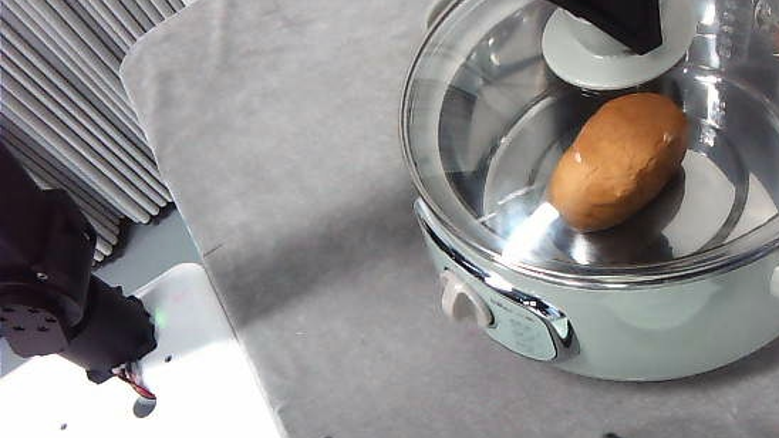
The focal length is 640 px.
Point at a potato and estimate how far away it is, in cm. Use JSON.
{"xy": [619, 159], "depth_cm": 35.2}
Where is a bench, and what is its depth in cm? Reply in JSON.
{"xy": [329, 219], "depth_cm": 51.7}
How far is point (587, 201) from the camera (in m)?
0.360
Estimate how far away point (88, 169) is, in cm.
146.1
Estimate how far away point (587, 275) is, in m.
0.287
